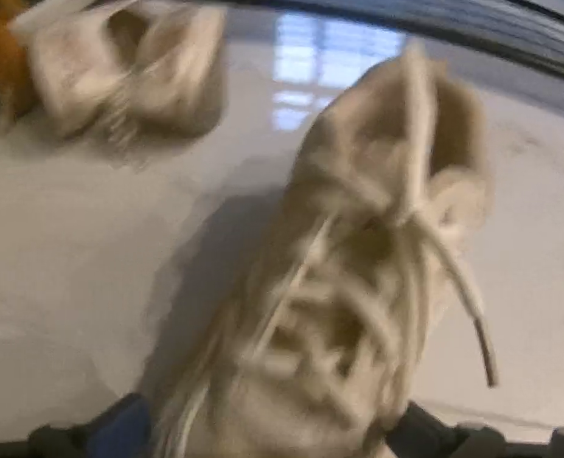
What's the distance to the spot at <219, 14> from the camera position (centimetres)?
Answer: 28.7
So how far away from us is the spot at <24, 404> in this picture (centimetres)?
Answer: 17.4
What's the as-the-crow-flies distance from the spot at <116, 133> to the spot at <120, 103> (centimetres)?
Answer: 2.3
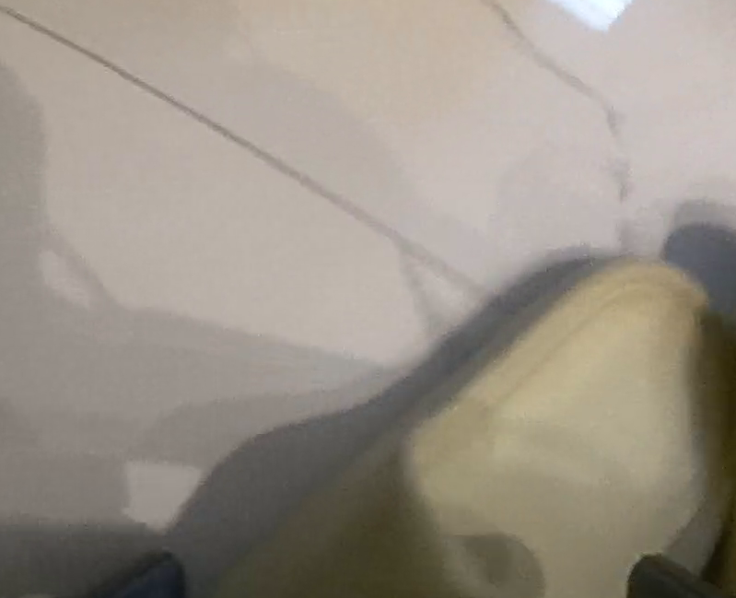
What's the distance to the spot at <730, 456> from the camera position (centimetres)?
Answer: 18.6
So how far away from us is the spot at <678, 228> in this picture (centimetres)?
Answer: 23.2
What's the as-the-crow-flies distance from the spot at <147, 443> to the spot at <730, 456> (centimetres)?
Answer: 16.9
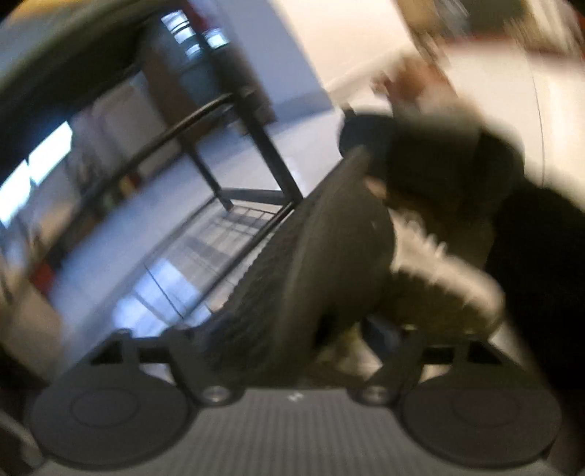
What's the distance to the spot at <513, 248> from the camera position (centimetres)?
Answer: 18.1
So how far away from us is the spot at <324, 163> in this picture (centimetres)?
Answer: 66.0
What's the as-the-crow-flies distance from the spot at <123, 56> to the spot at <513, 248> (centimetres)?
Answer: 64.5
